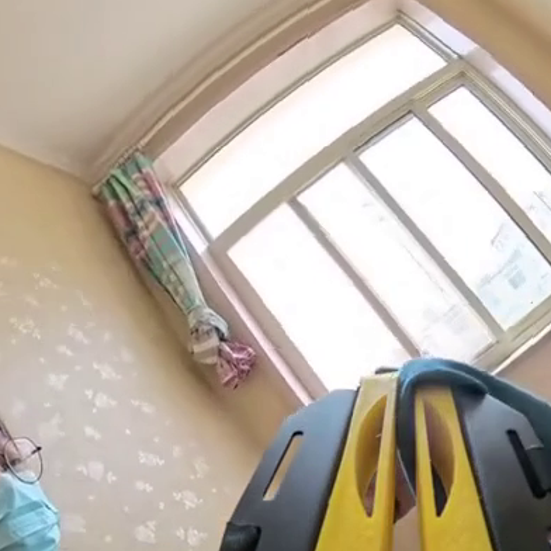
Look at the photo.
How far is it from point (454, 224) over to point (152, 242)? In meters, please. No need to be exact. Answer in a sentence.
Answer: The segment joining point (454, 224) and point (152, 242) has a length of 1.5 m.
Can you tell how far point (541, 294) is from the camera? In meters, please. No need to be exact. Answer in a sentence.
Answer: The distance between the lens and point (541, 294) is 1.6 m.
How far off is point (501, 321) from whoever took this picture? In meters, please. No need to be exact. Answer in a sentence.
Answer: In camera coordinates, point (501, 321) has a depth of 1.7 m.
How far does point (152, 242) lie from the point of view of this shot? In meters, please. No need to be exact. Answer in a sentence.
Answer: The distance from the camera to point (152, 242) is 2.0 m.
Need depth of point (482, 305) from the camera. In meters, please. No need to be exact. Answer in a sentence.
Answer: In camera coordinates, point (482, 305) has a depth of 1.7 m.
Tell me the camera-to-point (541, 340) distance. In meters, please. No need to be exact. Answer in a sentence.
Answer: The distance between the lens and point (541, 340) is 1.4 m.
